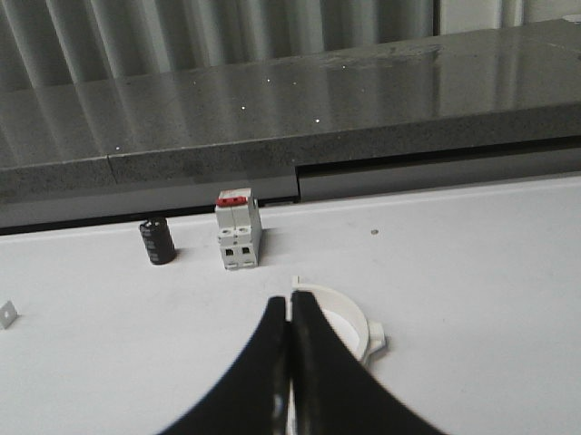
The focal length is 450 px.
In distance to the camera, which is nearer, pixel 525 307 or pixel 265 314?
pixel 265 314

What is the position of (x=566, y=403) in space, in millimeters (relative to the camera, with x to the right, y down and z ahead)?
(179, 127, 290)

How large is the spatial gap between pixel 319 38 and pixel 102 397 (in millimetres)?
910

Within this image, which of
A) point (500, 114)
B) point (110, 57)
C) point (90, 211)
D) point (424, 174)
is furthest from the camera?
point (110, 57)

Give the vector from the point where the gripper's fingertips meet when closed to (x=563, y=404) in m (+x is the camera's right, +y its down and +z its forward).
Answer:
(0.174, 0.095, 0.173)

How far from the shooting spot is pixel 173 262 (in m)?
0.505

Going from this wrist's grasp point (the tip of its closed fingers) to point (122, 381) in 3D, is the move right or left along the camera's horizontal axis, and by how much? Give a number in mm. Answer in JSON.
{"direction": "left", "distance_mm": 135}

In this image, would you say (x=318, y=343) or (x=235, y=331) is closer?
(x=318, y=343)

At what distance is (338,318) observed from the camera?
389 millimetres

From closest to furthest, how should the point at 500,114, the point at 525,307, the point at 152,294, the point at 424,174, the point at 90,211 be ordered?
the point at 525,307 < the point at 152,294 < the point at 500,114 < the point at 424,174 < the point at 90,211

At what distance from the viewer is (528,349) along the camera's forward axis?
332 mm

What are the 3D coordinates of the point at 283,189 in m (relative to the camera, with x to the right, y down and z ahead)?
(-0.005, -0.023, 0.589)

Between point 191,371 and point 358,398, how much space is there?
31.9 cm

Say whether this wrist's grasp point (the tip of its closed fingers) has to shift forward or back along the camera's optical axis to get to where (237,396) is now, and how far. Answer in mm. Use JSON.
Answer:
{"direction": "back", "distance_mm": 46}

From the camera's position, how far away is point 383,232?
502mm

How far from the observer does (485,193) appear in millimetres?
548

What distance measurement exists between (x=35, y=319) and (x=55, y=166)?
0.675 ft

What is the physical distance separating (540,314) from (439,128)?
0.244 m

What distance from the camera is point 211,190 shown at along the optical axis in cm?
58.7

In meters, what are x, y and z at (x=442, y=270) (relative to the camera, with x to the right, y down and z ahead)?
(0.148, 0.061, 0.427)

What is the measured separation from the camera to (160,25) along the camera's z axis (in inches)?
41.08

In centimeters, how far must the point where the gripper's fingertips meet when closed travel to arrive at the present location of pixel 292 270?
34.6

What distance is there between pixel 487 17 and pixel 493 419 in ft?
3.189

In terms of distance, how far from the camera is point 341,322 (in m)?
0.383

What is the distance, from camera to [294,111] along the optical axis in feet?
2.062

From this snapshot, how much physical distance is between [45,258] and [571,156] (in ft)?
2.158

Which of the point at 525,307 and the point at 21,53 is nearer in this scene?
the point at 525,307
